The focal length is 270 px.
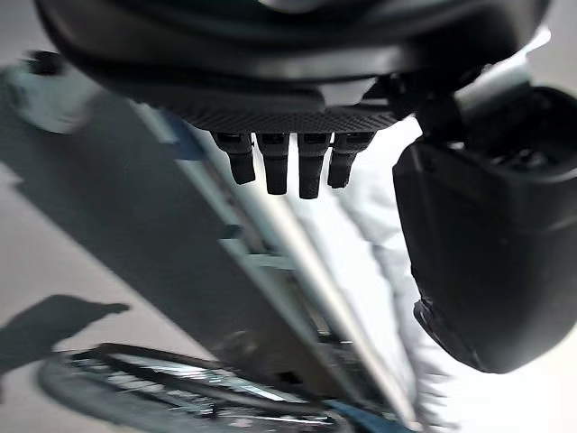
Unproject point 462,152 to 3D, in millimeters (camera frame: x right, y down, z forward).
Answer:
(29, -14, 50)

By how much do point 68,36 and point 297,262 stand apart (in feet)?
0.805

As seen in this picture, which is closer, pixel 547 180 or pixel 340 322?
pixel 547 180

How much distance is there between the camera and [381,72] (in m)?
0.051

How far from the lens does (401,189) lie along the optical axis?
0.216 ft

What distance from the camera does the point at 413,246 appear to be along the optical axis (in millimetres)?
70

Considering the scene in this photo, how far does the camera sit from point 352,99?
0.189ft

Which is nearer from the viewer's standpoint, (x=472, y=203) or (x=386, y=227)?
(x=472, y=203)

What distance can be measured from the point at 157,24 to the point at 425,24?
42 millimetres

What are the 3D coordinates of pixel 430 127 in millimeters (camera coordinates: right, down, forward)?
(26, -20, 57)

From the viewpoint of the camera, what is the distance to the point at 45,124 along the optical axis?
1.591ft

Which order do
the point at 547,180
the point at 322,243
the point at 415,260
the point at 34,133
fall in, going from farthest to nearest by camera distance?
1. the point at 34,133
2. the point at 322,243
3. the point at 415,260
4. the point at 547,180

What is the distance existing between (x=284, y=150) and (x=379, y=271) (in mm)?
273

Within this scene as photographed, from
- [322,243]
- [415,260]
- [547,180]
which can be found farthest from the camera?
[322,243]

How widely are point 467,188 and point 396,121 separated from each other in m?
0.028

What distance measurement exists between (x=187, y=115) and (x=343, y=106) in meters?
0.035

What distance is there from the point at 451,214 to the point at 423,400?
0.514 m

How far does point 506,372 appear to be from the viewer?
0.068 meters

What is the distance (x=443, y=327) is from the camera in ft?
0.241

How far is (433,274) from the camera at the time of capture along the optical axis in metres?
0.068

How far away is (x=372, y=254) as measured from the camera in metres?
0.338

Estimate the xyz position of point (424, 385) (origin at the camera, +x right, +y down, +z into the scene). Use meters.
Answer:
(0.192, 0.251, 0.434)
